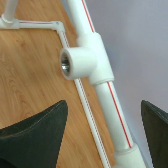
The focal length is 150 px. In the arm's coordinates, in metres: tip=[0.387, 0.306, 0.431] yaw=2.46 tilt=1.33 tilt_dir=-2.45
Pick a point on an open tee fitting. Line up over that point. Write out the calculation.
Open tee fitting: pixel (86, 62)
Going straight down, the gripper lands at: (18, 132)
Error right in the image: about -0.009 m (measured parallel to the ground, though from here the point appears right of the landing spot)
Error up in the image: about 0.049 m
Image right, in the arm's axes = (cos(yaw), sin(yaw)) = (cos(2.46), sin(2.46)) = (-0.777, 0.630)
Image up, in the arm's axes = (-sin(yaw), cos(yaw)) = (-0.630, -0.777)
Move = error right * image right + error up * image up = -0.009 * (-0.777, 0.630) + 0.049 * (-0.630, -0.777) = (-0.024, -0.044) m
Target = tip + move = (0.387, 0.306) + (-0.024, -0.044) = (0.363, 0.262) m
Length of the move = sqrt((-0.024)^2 + (-0.044)^2) = 0.050 m
Lined up to begin with (within 0.02 m)? 0.050 >= 0.02, so no
